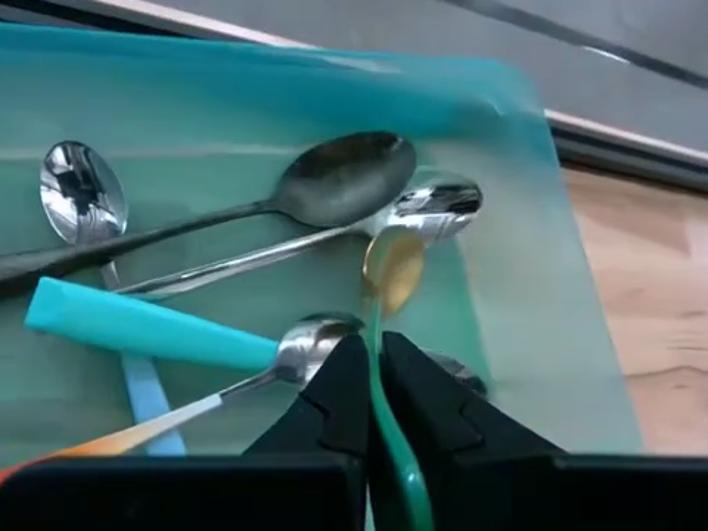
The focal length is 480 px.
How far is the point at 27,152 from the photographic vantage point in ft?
0.577

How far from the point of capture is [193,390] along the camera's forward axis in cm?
18.1

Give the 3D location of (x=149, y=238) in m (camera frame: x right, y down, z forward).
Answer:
(-0.081, -0.011, 0.184)

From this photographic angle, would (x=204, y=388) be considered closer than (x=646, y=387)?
Yes

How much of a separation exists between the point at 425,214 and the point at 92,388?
15.5 cm

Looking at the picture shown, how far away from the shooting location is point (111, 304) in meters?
0.155

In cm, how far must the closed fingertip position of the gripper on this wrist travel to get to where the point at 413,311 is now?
12.3

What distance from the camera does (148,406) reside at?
0.169 metres

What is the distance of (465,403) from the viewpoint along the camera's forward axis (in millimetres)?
73

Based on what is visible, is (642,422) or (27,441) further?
(642,422)

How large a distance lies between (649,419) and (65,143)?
0.325m

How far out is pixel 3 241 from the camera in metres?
0.167

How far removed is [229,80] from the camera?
0.615 ft

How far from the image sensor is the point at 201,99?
0.630 ft

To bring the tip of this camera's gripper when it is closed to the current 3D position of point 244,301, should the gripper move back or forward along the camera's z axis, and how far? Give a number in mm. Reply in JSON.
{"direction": "forward", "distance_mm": 88}

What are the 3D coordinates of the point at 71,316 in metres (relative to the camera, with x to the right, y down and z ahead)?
(-0.092, 0.016, 0.149)

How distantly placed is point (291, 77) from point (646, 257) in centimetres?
25.1

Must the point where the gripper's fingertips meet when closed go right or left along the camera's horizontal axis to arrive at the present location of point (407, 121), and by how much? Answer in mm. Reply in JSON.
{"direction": "right", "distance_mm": 22}

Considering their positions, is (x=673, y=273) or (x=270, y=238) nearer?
(x=270, y=238)

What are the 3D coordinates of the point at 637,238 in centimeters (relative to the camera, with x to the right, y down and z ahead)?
(17.9, -1.7, 31.1)

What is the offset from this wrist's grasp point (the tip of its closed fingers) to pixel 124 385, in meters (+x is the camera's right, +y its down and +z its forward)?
(-0.089, 0.025, 0.062)

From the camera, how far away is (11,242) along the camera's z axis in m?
0.168

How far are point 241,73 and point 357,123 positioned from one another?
6.1cm

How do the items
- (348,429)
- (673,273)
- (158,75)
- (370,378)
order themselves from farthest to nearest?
(673,273)
(158,75)
(370,378)
(348,429)

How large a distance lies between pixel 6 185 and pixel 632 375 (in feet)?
1.066

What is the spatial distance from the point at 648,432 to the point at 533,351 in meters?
0.090

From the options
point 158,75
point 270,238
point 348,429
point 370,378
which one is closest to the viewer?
point 348,429
